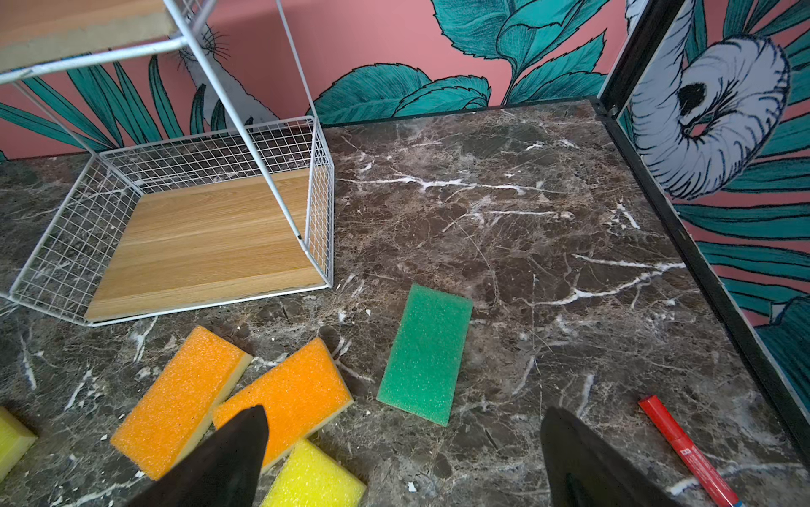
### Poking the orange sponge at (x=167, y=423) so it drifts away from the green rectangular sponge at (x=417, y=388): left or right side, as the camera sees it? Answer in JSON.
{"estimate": "right"}

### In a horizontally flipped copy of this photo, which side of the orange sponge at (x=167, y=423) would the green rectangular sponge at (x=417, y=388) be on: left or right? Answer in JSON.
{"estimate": "left"}

